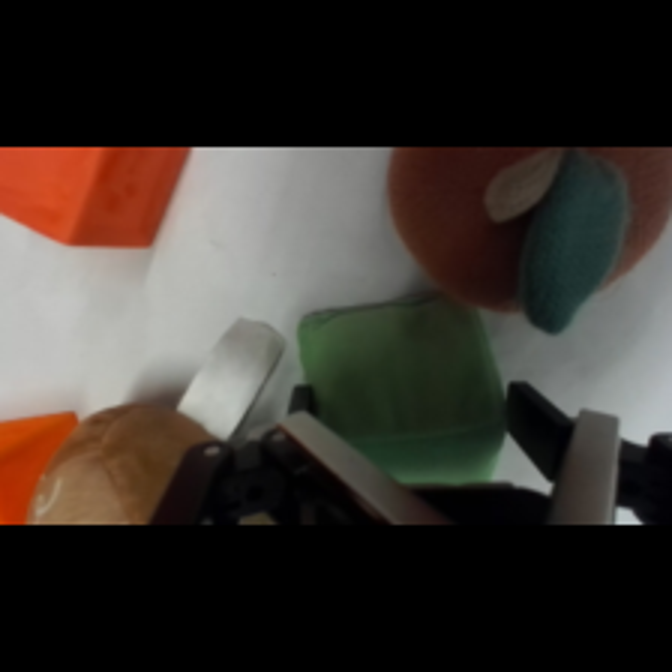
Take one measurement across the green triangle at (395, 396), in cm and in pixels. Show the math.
Real span ≈ 7.4 cm
Opposite edges: (317, 409), (498, 380)
Span in the image = sqrt((498 - 317)^2 + (409 - 380)^2) = 183 px
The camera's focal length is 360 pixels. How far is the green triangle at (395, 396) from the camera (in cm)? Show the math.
Depth = focal length * real span / span in the image = 360 * 7.4 / 183 = 14.6 cm
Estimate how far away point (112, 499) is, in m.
0.124
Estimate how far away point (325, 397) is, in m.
0.137
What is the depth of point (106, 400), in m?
0.184
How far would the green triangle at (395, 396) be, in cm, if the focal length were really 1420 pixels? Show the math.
Depth = focal length * real span / span in the image = 1420 * 7.4 / 183 = 57.4 cm
